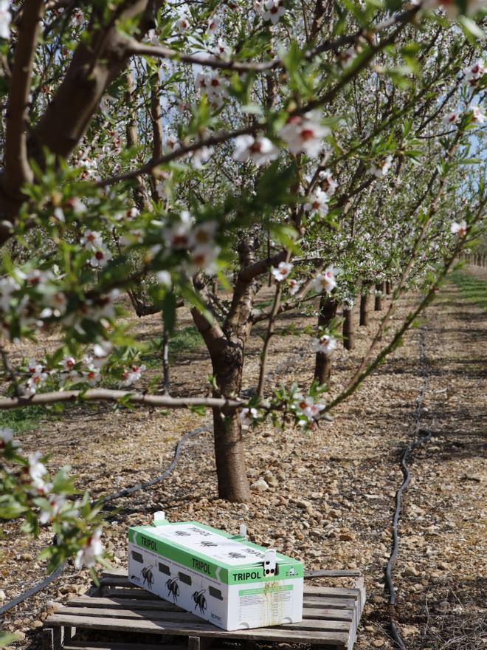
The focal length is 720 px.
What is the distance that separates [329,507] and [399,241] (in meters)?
3.12

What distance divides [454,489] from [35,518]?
530cm

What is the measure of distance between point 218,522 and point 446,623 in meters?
2.10

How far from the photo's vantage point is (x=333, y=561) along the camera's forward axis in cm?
512

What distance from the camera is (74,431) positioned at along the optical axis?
31.2ft

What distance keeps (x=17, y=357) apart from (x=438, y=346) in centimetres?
949

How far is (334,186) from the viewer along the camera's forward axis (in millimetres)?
2684

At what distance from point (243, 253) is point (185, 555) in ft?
10.9

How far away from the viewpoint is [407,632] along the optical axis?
4160 mm

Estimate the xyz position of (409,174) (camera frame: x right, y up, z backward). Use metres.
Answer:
(2.02, 1.82, -8.74)

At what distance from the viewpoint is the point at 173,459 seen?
7.66m

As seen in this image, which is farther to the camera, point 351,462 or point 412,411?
point 412,411

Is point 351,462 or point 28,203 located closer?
point 28,203

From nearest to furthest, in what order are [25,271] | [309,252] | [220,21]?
1. [25,271]
2. [220,21]
3. [309,252]

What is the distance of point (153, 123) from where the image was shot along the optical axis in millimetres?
5141

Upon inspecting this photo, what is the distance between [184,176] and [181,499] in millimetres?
3566

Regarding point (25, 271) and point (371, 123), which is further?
point (371, 123)

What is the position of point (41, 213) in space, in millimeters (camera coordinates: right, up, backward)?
(-442, 245, -1581)

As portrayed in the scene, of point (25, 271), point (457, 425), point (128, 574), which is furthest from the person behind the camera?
point (457, 425)

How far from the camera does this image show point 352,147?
8.67ft

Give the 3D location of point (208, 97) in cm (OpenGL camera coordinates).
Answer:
(-13, 83, -264)

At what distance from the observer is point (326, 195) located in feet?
8.44

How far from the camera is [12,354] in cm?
1692
